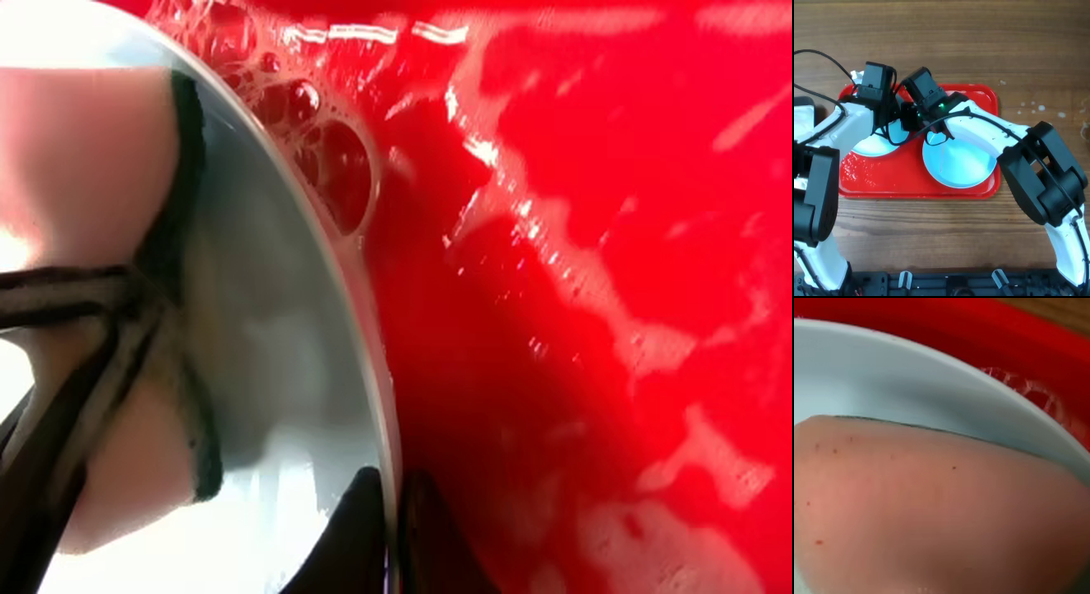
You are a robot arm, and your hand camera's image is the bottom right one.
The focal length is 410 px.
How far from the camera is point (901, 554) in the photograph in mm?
81

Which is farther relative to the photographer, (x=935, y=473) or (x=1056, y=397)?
(x=1056, y=397)

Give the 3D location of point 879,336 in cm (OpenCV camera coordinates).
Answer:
(-1.3, -2.2, 8.5)

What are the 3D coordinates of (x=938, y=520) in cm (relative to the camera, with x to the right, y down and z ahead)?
(-0.1, 1.5, 8.2)

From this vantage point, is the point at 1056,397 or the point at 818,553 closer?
the point at 818,553

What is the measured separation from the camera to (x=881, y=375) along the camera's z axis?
0.09 metres

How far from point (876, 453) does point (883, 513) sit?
0.01 m

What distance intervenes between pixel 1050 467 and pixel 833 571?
0.175ft

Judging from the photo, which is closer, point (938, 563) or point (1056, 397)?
point (938, 563)

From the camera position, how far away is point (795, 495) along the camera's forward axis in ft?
0.28

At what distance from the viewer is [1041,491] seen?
0.297 feet

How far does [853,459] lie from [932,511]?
0.02 metres

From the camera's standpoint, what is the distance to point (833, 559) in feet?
0.27

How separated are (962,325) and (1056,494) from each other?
43mm

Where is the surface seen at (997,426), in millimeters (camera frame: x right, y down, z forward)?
(13, -4, 96)

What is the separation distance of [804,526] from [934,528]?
2.8 cm

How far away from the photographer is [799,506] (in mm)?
85

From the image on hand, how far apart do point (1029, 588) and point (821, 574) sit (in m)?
0.04

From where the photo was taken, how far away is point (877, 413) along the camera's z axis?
0.10 metres

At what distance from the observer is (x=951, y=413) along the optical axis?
0.314ft

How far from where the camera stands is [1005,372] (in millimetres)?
101
